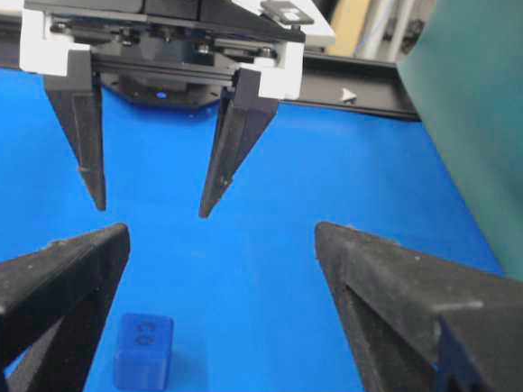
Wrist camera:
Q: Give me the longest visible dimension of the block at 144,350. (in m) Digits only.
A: 0.05
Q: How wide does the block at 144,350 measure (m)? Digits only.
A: 0.04
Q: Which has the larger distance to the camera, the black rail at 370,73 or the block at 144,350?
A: black rail
